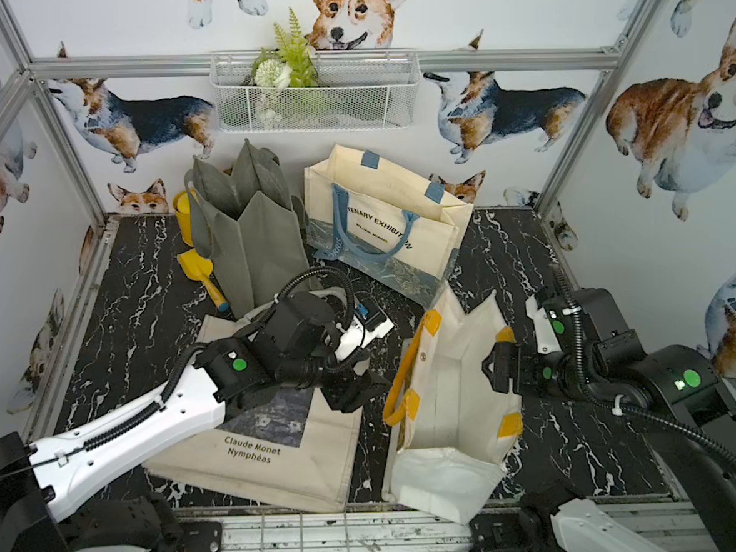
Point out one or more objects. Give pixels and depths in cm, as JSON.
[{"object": "artificial green fern plant", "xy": [290, 64], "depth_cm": 83.4}, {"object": "white wire mesh basket", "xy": [354, 89], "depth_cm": 86.0}]
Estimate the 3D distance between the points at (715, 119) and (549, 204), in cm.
47.6
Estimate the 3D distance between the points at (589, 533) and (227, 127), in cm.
86.3
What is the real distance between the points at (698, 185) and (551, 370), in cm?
50.9
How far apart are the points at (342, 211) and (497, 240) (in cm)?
44.1
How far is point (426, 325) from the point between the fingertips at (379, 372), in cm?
12.5
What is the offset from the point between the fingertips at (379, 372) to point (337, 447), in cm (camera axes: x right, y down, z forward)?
-5.3, 16.8, 13.3
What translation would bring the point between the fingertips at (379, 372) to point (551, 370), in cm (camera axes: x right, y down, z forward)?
18.8, -3.6, -13.3
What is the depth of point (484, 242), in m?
1.177
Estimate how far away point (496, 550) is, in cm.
74.2
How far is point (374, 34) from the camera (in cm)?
92.6
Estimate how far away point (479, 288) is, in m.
1.087
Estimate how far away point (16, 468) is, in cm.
41.3
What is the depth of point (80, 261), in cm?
118.9
